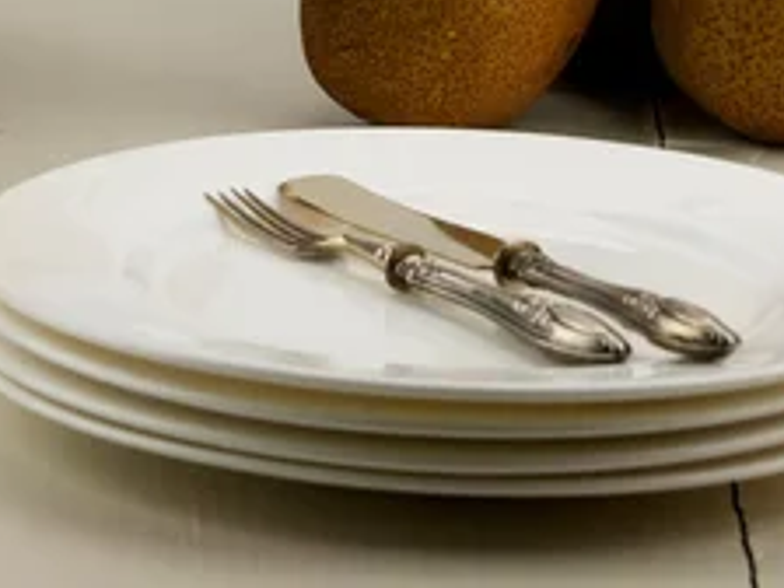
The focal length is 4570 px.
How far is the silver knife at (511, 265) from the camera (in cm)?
88.4
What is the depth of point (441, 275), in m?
0.884
